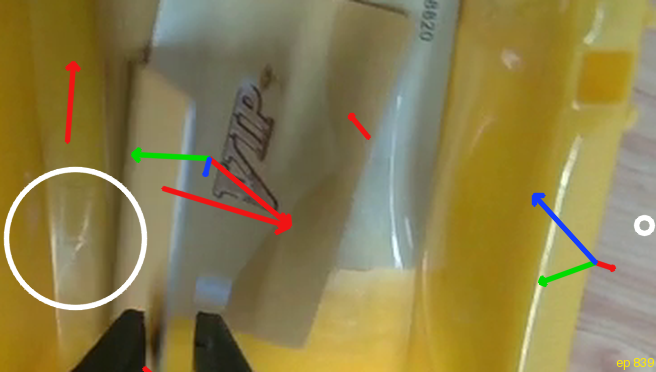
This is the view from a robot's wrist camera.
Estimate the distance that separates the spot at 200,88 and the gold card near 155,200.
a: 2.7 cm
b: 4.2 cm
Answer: a
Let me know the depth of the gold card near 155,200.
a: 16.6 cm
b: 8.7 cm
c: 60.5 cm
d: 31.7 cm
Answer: a
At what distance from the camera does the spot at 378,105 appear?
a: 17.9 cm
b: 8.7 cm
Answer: a
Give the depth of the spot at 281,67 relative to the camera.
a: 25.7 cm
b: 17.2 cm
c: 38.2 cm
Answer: b
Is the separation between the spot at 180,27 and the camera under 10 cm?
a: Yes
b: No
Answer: b
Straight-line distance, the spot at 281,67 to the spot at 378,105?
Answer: 2.4 cm.
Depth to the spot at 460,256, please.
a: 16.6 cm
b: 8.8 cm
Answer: a
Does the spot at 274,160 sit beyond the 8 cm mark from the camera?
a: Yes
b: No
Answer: a
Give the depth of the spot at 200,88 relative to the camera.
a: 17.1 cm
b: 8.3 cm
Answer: a
